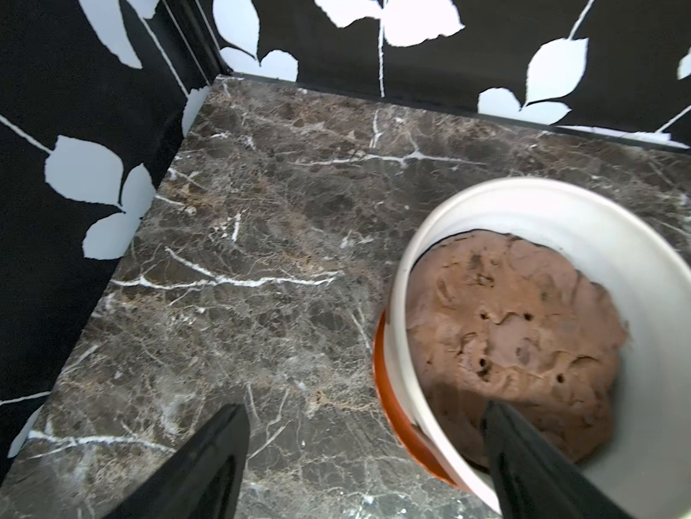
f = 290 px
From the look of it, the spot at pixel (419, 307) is 0.236 metres from the camera.
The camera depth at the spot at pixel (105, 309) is 0.378 metres.
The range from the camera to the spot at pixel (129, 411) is 0.337 metres.
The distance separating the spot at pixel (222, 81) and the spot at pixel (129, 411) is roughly 0.468 metres.
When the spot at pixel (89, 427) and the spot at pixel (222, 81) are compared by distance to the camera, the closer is the spot at pixel (89, 427).
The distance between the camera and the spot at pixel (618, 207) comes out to 0.203 metres.
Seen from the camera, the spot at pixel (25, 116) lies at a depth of 0.306 metres.
